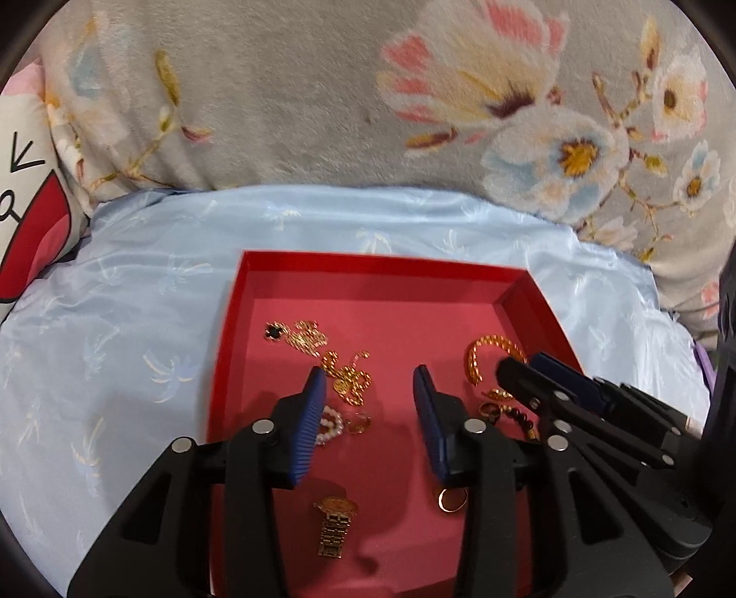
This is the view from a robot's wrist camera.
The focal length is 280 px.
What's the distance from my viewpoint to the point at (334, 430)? 6.1in
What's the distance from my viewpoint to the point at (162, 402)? 5.7in
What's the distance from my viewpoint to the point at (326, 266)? 8.0in
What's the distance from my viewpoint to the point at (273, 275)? 7.9in
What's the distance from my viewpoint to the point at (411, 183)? 12.4in
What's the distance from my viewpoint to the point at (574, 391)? 4.8in
